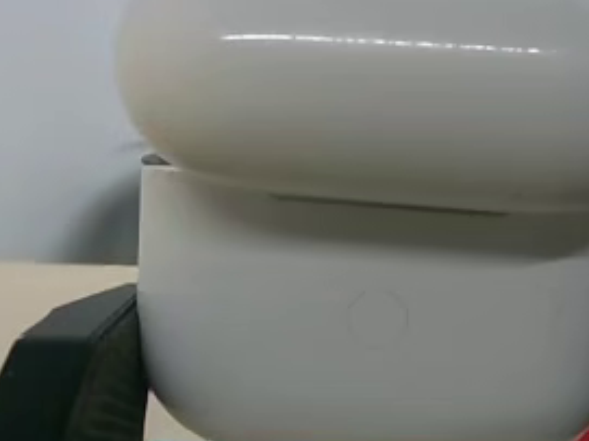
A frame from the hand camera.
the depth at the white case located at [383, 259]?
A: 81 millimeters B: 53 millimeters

A

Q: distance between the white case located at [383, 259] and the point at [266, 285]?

12 millimeters

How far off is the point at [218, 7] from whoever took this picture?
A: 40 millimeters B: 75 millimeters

B

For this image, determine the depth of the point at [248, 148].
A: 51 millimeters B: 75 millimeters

B

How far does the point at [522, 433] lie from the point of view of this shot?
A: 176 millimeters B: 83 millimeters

B

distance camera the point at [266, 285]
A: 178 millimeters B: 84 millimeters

B

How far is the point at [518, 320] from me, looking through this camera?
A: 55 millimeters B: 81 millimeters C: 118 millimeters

B

